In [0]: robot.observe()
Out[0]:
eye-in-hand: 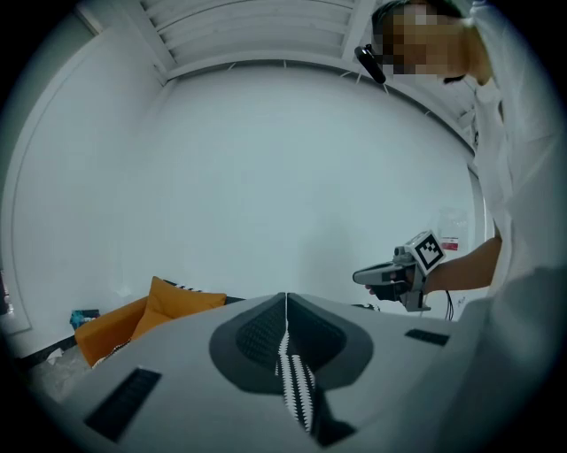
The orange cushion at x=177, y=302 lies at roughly 55.5 cm from the camera.
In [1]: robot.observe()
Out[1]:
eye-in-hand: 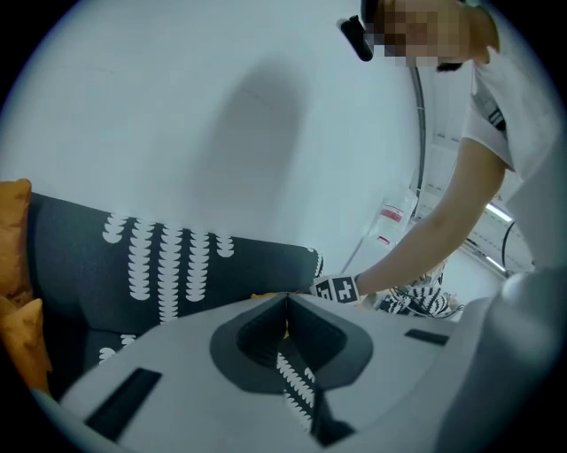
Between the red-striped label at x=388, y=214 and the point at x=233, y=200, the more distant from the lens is the red-striped label at x=388, y=214.
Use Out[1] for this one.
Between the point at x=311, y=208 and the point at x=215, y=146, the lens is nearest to the point at x=215, y=146.
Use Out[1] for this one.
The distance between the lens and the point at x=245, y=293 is 38.3 cm.
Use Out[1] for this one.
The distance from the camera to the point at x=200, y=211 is 30.7 cm.
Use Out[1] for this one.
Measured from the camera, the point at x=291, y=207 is 46.9 cm away.
